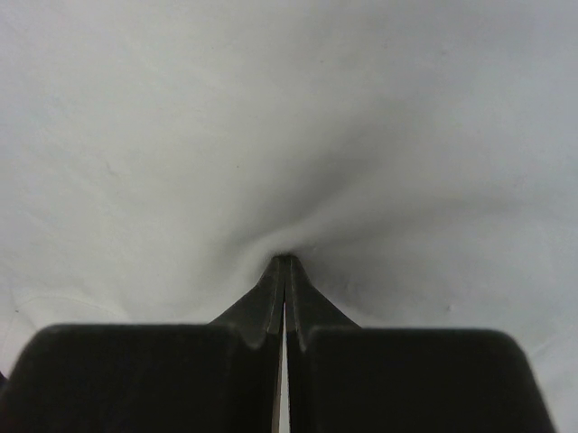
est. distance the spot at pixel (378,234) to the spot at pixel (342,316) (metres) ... 0.051
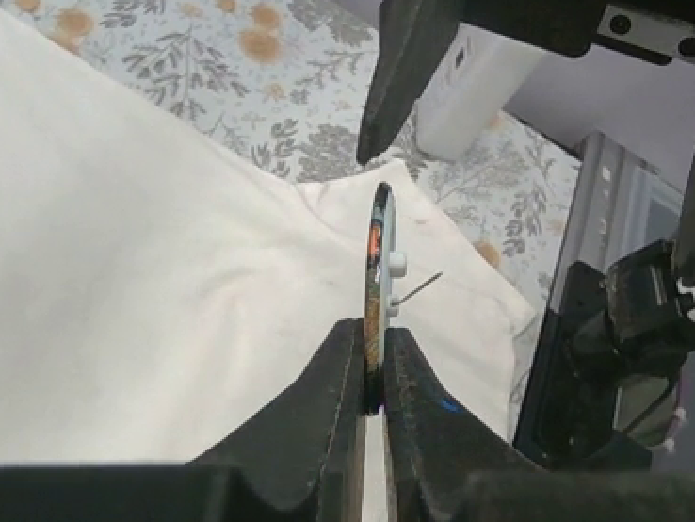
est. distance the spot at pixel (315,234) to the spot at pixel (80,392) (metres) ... 0.216
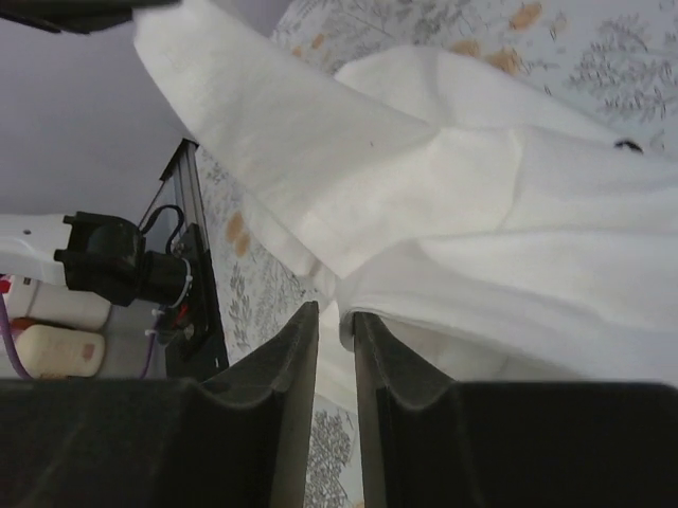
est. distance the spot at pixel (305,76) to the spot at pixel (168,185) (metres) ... 0.604
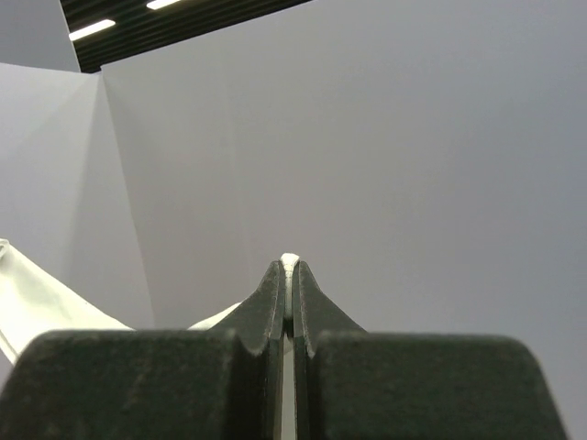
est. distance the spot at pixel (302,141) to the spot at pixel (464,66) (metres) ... 0.339
